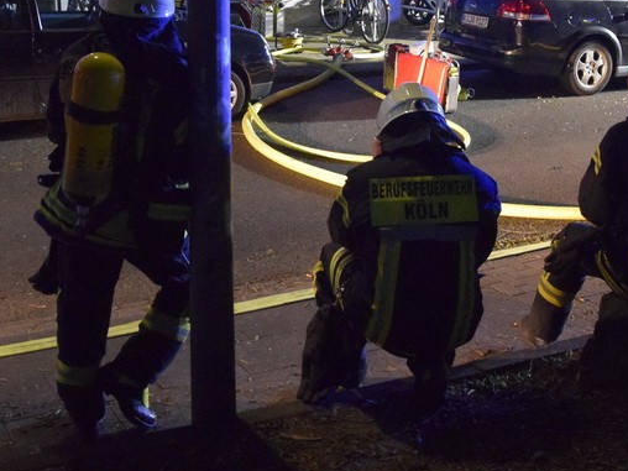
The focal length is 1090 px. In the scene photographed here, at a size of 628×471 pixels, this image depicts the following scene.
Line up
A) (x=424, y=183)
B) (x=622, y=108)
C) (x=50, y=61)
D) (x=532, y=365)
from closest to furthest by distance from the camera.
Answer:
1. (x=424, y=183)
2. (x=532, y=365)
3. (x=50, y=61)
4. (x=622, y=108)

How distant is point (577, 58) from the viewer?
41.9 ft

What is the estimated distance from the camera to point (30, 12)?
31.6 ft

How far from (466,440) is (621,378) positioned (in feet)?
2.80

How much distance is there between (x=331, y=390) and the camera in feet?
15.0

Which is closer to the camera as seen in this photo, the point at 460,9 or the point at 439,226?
the point at 439,226

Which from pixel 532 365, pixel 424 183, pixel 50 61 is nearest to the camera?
pixel 424 183

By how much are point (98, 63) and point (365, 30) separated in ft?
44.8

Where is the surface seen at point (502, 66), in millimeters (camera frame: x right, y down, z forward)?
(2196, -1973, 12653)

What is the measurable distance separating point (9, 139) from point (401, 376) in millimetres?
6058

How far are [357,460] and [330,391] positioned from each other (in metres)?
0.52

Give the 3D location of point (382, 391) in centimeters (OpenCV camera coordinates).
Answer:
(29, 65, 461)

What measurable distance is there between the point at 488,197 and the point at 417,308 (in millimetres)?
494

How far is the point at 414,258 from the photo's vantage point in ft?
13.2

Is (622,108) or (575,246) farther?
(622,108)

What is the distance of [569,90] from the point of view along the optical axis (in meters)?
12.9

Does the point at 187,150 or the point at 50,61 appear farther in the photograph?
the point at 50,61

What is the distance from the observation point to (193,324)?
4123 mm

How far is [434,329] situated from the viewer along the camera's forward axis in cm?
412

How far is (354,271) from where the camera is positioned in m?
4.20

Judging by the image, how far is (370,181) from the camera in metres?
4.02

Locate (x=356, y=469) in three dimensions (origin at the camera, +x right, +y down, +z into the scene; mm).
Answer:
(154, 844, 4023)

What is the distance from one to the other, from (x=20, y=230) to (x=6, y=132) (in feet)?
10.3
